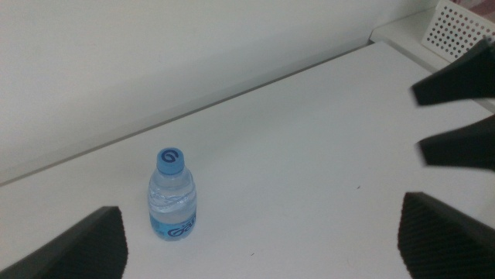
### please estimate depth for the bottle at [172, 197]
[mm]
roughly 450 millimeters

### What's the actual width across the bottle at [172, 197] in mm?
roughly 61 millimeters

